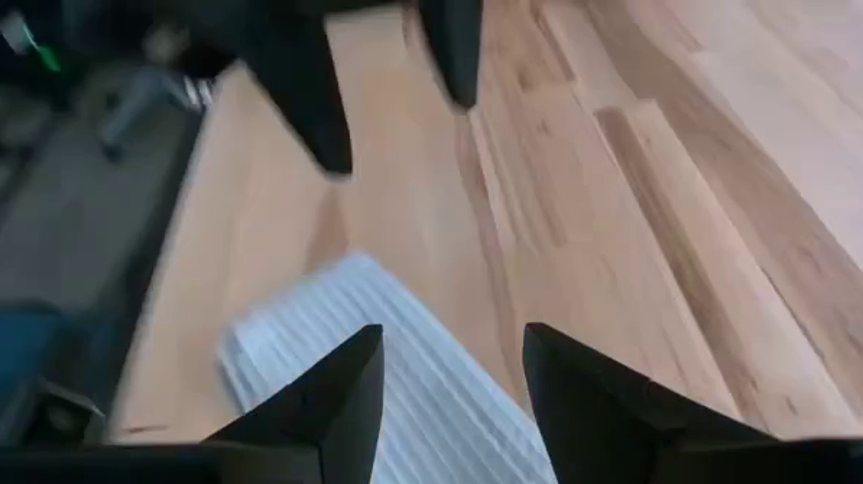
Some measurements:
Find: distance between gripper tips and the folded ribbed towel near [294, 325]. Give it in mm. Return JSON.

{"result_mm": 173}

